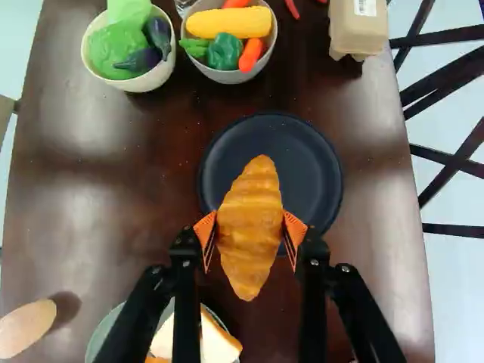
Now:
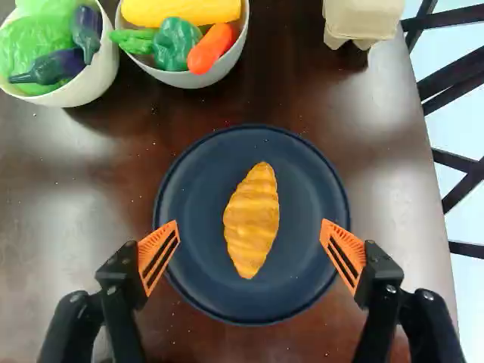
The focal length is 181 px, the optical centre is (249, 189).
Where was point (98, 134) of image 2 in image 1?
[155, 114]
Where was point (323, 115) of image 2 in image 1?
[326, 108]
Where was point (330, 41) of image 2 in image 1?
[334, 54]
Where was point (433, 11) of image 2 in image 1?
[420, 32]
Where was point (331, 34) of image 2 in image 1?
[334, 49]
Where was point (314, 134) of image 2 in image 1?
[319, 122]
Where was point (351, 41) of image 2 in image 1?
[349, 54]
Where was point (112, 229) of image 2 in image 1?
[164, 184]
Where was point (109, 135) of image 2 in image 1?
[163, 115]
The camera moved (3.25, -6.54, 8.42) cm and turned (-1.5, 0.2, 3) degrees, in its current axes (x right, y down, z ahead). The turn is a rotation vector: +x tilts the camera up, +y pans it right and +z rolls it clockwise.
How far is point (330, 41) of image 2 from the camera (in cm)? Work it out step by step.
Same point in image 1: (334, 54)
Lens distortion: small
Corrected for the turn = (334, 54) rotated by (1.5, -0.2, -3) degrees = (328, 42)
Disparity in x = 328 - 330 = -2 px, too small to triangulate
Estimated depth ≈ 26.1 cm
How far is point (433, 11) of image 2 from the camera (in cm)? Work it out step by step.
Same point in image 1: (420, 32)
Lens distortion: too large to triangulate
Estimated depth ≈ 34.9 cm
